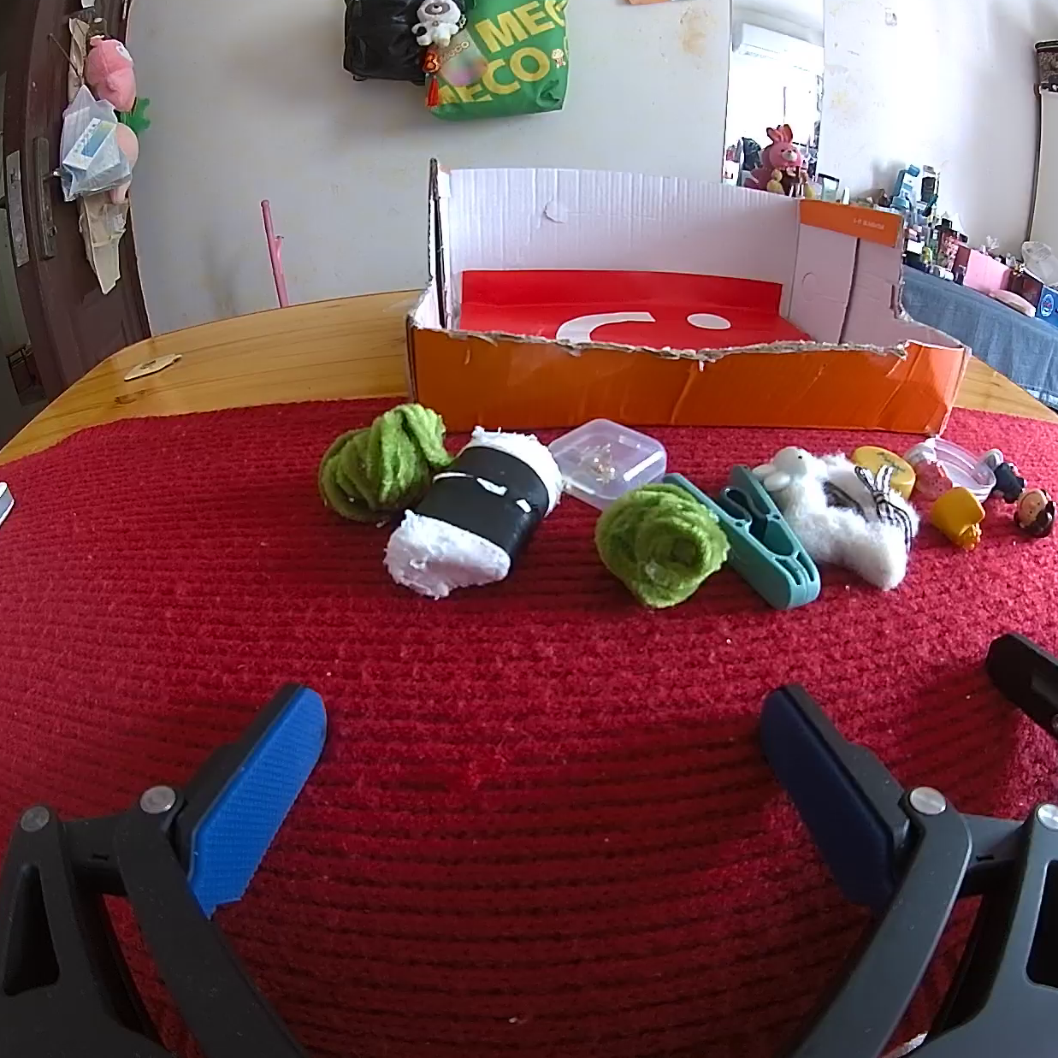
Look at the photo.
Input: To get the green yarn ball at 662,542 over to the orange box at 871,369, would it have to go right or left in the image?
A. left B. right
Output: B
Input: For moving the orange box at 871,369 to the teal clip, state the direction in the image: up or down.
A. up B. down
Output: B
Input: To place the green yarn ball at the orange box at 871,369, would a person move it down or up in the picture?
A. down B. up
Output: B
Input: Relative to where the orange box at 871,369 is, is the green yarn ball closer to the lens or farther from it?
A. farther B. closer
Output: B
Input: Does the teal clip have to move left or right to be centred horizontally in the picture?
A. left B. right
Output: A
